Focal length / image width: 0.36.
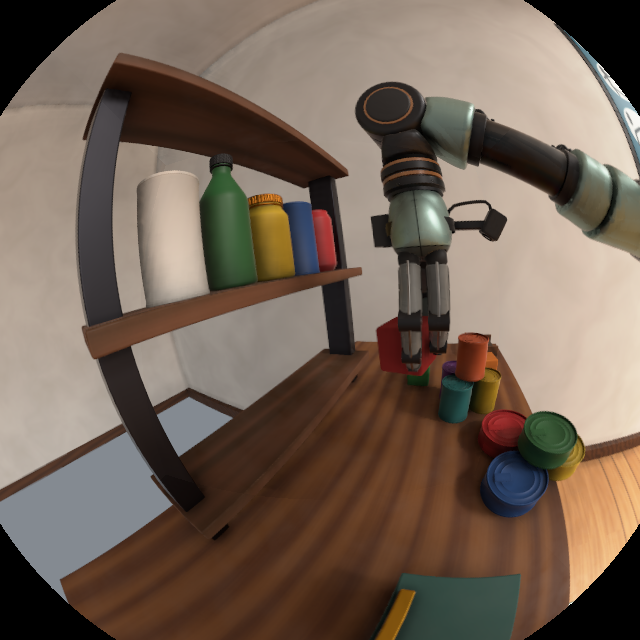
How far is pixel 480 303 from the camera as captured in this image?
73.0 cm

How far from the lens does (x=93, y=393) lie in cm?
116.0

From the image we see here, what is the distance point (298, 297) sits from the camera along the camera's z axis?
1116mm

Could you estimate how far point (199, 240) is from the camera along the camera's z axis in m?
0.18

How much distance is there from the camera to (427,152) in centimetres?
14.3

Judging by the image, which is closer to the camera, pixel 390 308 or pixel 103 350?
pixel 103 350

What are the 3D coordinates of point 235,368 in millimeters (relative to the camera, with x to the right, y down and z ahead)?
(-602, 345, 1528)

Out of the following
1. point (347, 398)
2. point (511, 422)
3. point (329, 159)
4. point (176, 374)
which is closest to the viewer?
point (511, 422)

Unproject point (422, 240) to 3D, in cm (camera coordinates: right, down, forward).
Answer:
(7.6, -5.9, 15.0)

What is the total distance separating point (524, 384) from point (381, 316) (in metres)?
0.74

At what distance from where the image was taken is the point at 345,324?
0.50m

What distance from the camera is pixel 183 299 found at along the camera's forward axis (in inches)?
6.65

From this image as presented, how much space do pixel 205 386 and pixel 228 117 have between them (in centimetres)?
210.0

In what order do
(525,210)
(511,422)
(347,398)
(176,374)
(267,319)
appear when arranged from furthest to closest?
(176,374) > (267,319) > (525,210) > (347,398) > (511,422)

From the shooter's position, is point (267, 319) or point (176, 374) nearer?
point (267, 319)

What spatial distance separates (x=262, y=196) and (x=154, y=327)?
225mm

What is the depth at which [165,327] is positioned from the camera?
0.13m

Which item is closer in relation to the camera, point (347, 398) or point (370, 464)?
point (370, 464)

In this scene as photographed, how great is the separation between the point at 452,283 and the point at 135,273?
233.3cm

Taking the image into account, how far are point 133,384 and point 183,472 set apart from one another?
9.8 centimetres

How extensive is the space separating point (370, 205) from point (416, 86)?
2.150ft

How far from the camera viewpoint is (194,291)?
0.583 feet

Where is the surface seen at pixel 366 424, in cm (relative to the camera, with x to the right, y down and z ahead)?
(8.3, 18.7, 37.5)
